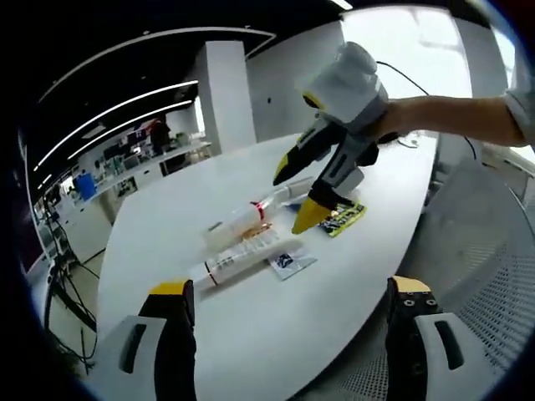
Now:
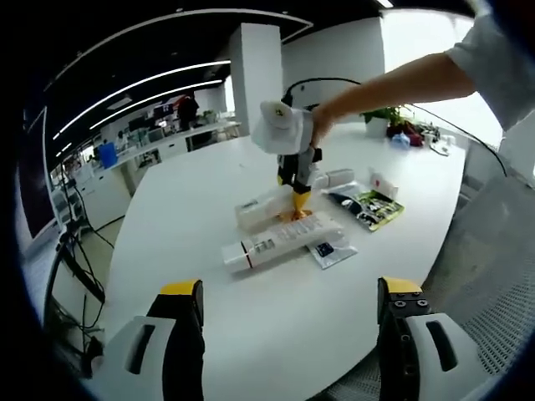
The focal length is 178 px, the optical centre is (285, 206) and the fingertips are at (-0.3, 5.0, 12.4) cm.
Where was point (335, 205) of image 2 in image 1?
[295, 216]
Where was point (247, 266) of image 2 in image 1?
[212, 284]
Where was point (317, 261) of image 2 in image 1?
[277, 273]
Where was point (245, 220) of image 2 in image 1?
[213, 240]
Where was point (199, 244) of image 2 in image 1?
[172, 267]
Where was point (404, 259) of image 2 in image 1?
[367, 259]
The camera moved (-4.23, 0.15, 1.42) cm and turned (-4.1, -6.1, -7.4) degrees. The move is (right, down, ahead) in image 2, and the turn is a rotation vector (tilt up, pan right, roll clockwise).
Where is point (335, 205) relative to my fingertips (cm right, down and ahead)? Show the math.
Match in image 1: (295, 216)
Lens distortion: too large to triangulate
Depth ≈ 35.4 cm
Right of the camera ≈ 10.3 cm
Down from the camera ≈ 0.0 cm
From the fingertips = (right, down, depth) - fingertips = (10.3, 0.0, 35.4) - (-0.3, 5.0, 12.4) = (10.6, -5.0, 23.0) cm
Between the fingers? no
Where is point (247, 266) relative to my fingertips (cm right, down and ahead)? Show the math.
Match in image 1: (212, 284)
Lens distortion: too large to triangulate
Depth ≈ 22.8 cm
Right of the camera ≈ -5.2 cm
Down from the camera ≈ 8.2 cm
From the fingertips = (right, down, depth) - fingertips = (-5.2, 8.2, 22.8) - (-0.3, 5.0, 12.4) = (-4.9, 3.2, 10.4) cm
Between the fingers? no
